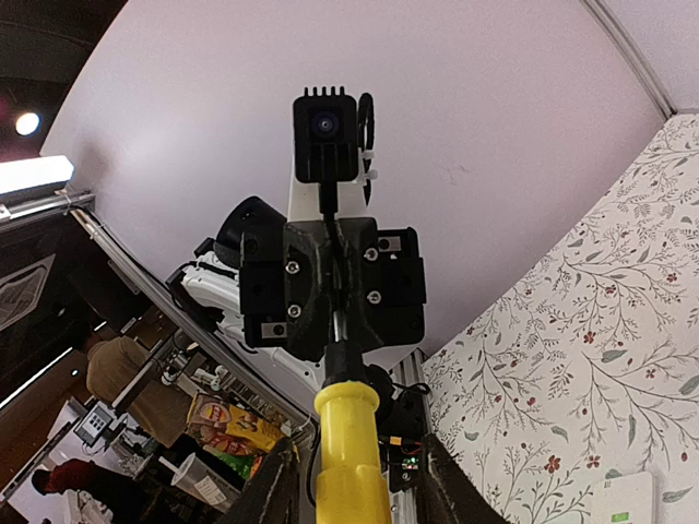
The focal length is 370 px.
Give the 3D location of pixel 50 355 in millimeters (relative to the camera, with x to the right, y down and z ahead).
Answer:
(-3849, 1217, 3589)

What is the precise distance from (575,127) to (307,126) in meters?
0.604

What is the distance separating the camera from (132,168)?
63.6 cm

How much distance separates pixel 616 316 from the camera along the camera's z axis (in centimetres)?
36.5

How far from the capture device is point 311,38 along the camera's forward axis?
557mm

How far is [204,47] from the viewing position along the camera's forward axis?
564mm

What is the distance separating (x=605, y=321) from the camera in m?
0.374

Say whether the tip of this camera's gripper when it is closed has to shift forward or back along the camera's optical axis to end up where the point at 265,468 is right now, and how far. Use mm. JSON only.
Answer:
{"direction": "back", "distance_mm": 19}

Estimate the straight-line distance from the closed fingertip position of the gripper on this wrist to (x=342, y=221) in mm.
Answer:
122

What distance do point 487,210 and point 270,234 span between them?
523mm

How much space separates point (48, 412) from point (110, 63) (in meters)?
4.931

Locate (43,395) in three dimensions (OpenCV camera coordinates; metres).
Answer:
(-3.870, 1.700, 3.349)

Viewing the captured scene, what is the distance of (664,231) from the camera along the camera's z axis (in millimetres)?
371

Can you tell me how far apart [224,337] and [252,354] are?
0.071 meters

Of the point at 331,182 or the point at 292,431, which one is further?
the point at 292,431

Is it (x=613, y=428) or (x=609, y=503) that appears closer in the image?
(x=609, y=503)

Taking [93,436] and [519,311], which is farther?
[93,436]

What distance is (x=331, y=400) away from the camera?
0.098m

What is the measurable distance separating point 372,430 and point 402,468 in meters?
0.427

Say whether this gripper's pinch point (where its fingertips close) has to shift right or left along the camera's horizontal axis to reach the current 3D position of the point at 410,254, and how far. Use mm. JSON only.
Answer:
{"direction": "right", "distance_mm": 32}

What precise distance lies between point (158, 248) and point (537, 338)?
691 millimetres

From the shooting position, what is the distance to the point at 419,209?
63.5 centimetres

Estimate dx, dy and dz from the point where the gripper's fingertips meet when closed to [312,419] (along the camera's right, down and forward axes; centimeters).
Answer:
(-8.7, 30.2, 68.3)

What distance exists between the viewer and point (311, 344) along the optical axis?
0.165m

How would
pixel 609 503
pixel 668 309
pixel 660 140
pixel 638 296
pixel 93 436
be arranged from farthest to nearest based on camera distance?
pixel 93 436 → pixel 660 140 → pixel 638 296 → pixel 668 309 → pixel 609 503

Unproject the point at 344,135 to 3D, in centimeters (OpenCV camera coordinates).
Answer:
(-0.4, -6.8, 19.7)

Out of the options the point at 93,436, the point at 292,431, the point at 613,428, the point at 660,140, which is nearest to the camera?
the point at 613,428
